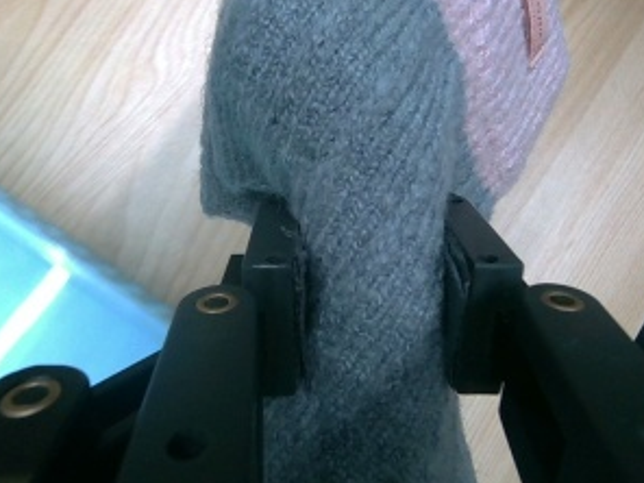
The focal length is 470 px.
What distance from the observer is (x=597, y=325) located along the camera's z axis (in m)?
0.07

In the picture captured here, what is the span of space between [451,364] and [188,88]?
0.21 m

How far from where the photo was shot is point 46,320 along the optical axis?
0.22 meters

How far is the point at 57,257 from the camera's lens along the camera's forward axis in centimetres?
22.8

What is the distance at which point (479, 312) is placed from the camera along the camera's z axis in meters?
0.08

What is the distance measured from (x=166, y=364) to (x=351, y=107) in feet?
0.17

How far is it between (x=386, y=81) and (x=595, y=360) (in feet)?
0.18

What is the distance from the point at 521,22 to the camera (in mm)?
101

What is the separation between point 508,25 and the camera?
0.10 m

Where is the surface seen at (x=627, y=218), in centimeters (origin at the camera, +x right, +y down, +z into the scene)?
(16.0, -1.2, 24.3)

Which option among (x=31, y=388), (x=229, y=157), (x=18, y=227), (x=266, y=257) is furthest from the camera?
(x=18, y=227)

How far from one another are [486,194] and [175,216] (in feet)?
0.52

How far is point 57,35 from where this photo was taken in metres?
0.24

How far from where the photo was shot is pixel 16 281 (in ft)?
0.74

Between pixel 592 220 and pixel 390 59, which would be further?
pixel 592 220

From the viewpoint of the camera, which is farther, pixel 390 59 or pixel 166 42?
pixel 166 42

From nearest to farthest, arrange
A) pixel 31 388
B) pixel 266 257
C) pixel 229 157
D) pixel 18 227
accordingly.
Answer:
pixel 31 388
pixel 266 257
pixel 229 157
pixel 18 227

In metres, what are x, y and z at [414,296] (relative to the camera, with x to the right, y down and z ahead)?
(0.017, 0.010, 0.085)

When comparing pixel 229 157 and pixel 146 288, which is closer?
pixel 229 157

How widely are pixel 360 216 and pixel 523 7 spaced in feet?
0.20

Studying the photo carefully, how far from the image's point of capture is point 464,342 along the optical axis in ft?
0.27

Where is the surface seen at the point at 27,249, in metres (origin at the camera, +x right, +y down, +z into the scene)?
(-0.142, 0.004, 0.228)

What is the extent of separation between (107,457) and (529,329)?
0.204 ft
